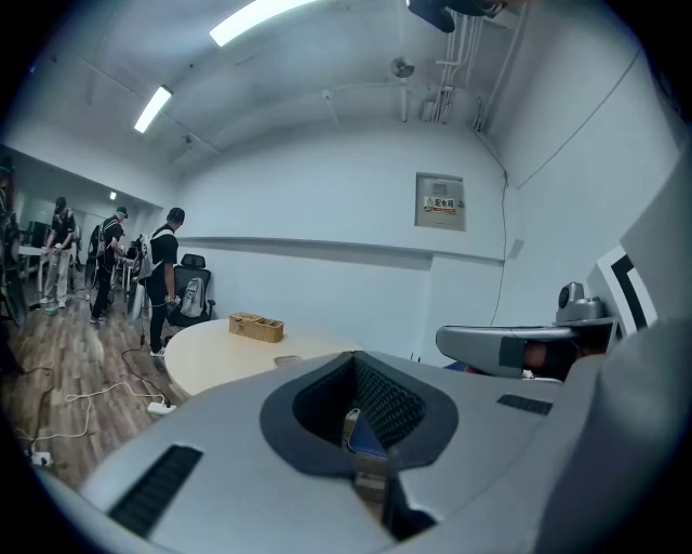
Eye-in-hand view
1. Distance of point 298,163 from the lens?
Around 158cm.
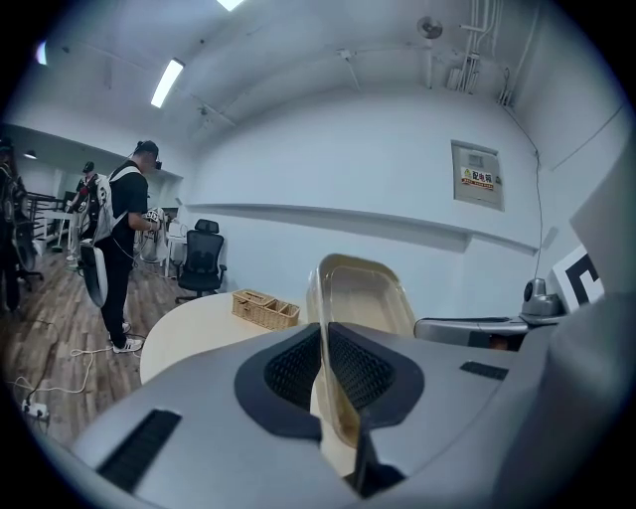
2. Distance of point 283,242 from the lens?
Around 154cm.
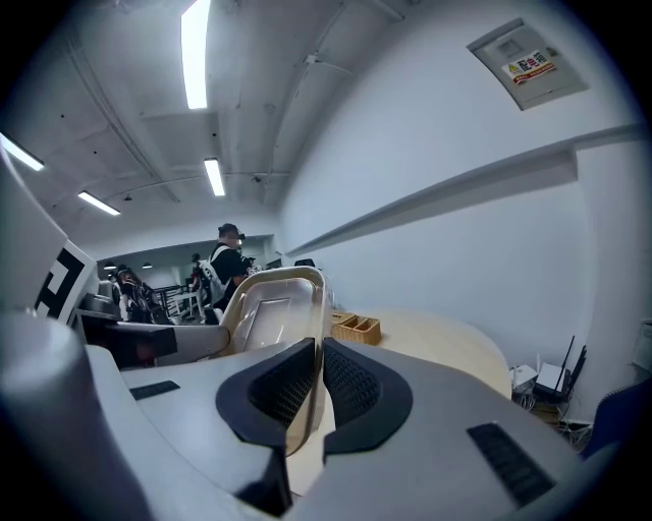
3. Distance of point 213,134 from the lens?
Around 161cm.
